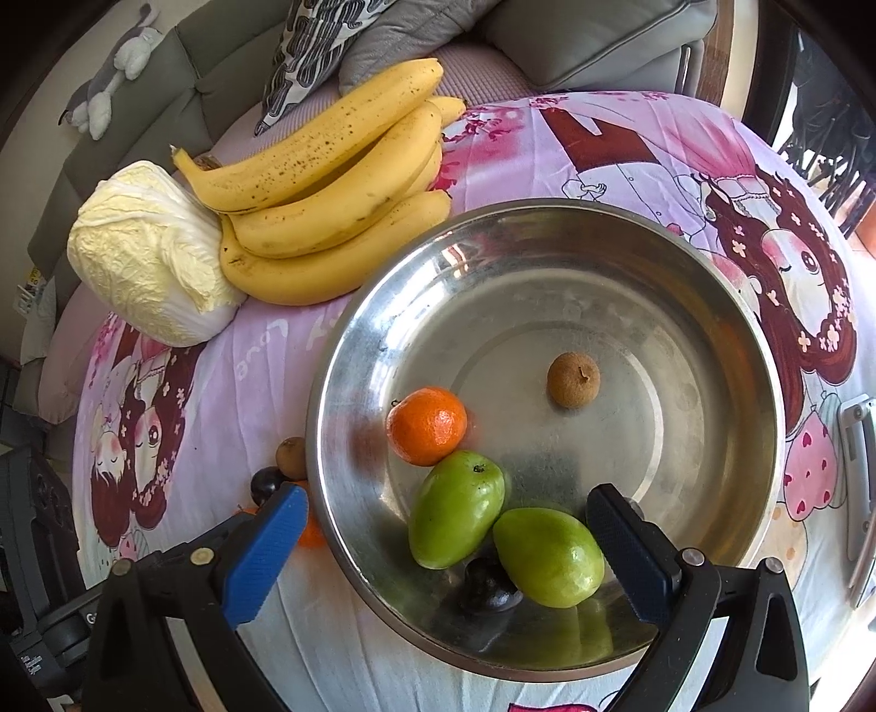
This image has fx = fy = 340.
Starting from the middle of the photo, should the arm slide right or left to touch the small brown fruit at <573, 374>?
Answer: right
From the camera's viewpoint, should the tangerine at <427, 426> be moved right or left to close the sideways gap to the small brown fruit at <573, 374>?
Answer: right
